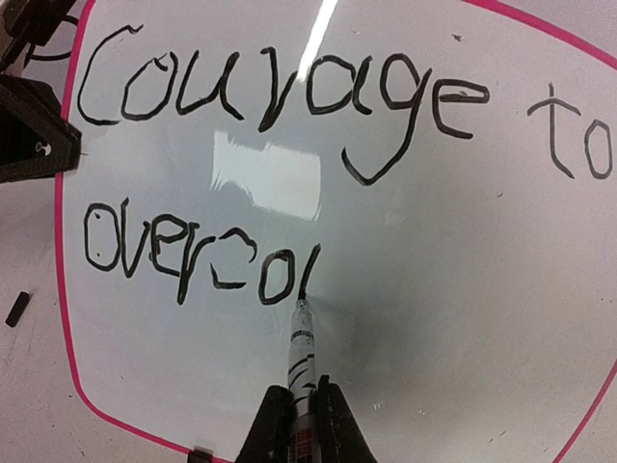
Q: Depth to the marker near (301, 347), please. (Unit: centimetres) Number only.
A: 10.5
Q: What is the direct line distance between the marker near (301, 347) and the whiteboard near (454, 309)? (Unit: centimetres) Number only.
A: 7.5
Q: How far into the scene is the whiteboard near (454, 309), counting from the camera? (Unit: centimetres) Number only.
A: 13.5
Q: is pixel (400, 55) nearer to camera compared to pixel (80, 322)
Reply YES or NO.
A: YES
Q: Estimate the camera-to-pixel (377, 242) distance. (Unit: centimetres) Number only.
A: 13.4
